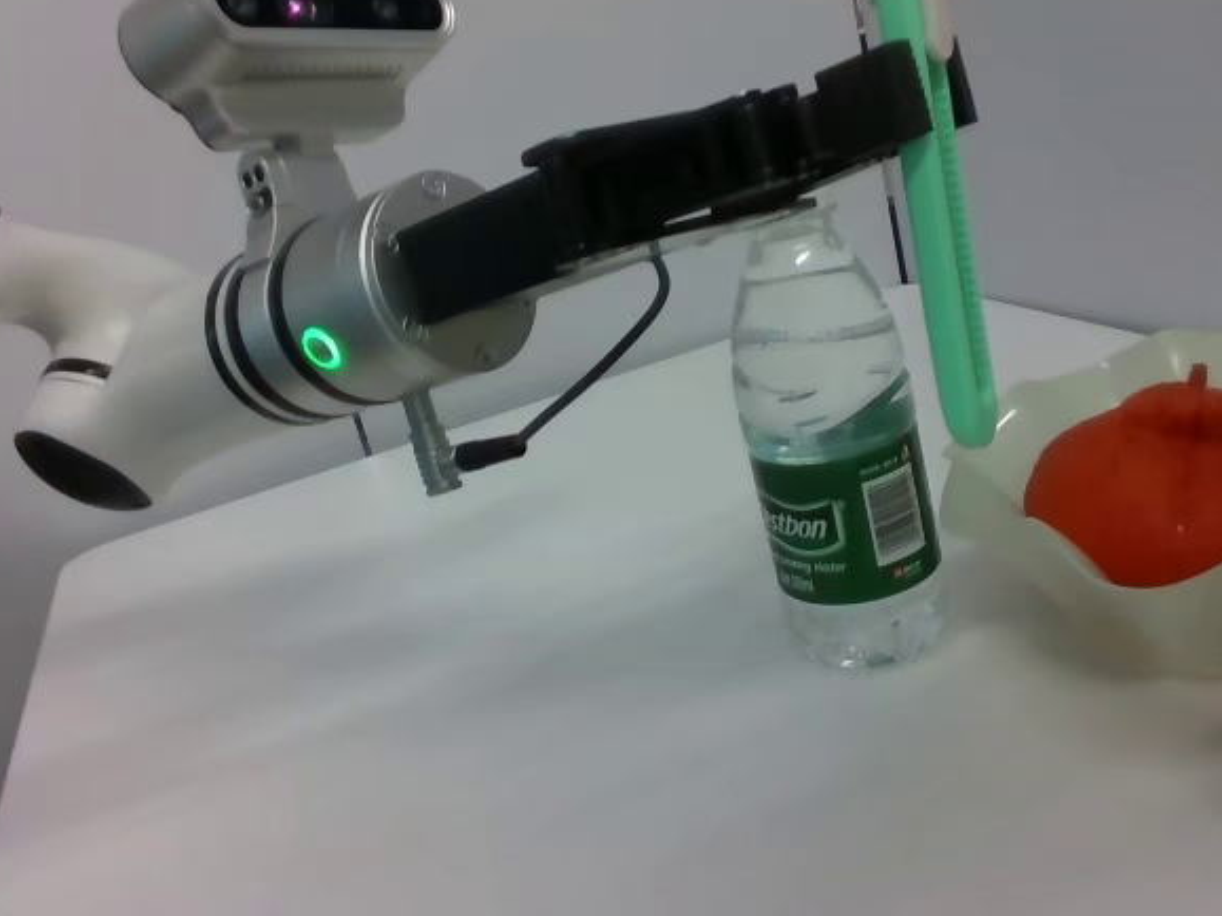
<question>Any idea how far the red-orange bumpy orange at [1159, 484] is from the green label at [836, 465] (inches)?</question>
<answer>4.3 in</answer>
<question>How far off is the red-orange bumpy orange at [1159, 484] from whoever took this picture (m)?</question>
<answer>0.430 m</answer>
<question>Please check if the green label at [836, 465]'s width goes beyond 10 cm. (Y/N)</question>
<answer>N</answer>
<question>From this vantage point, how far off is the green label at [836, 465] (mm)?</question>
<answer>418 mm</answer>
